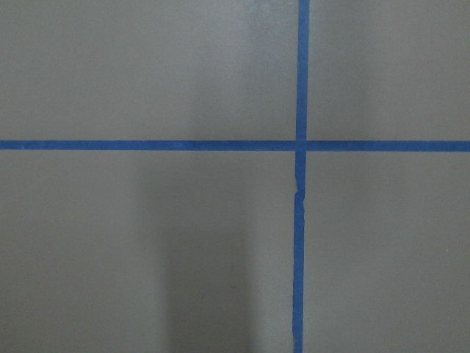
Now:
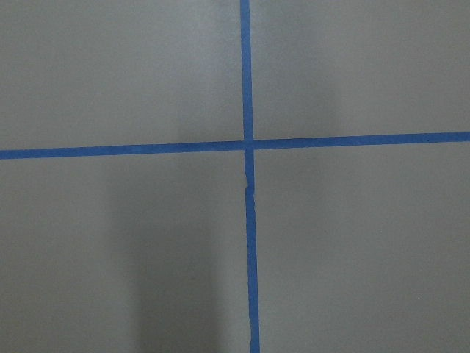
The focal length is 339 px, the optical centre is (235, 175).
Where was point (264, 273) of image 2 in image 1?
[311, 286]
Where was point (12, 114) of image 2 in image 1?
[49, 102]
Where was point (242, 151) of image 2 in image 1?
[293, 152]
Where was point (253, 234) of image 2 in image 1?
[301, 244]
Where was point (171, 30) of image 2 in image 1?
[220, 15]
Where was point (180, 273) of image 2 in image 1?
[220, 279]
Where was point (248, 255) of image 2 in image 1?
[294, 265]
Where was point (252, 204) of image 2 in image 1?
[302, 210]
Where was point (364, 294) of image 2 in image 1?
[420, 315]
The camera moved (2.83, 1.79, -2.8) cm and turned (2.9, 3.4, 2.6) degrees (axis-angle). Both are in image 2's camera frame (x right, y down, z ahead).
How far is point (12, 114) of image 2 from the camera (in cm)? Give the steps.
Match in image 1: (49, 102)
Lens distortion: small
Corrected for the turn = (49, 102) rotated by (-2.9, -3.4, -2.6) degrees = (21, 127)
Parallax in y = 127 - 114 = 13 px
Pixels from centre = 127 - 175 = -48 px
Depth = (focal length × move down - pixels from centre × move ahead) / parallax = (339 × 1.79 - (-48) × (-2.8)) / 13 = (606.81 - 134.4) / 13 = 472.41 / 13 = 36.3 cm
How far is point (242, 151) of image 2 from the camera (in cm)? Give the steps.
Match in image 1: (293, 152)
Lens distortion: small
Corrected for the turn = (293, 152) rotated by (-2.9, -3.4, -2.6) degrees = (272, 167)
Parallax in x = 272 - 242 = 30 px
Pixels from centre = 272 - 235 = 37 px
Depth = (focal length × move right - pixels from centre × move ahead) / parallax = (339 × 2.83 - 37 × (-2.8)) / 30 = (959.37 - (-103.6)) / 30 = 1062.97 / 30 = 35.4 cm
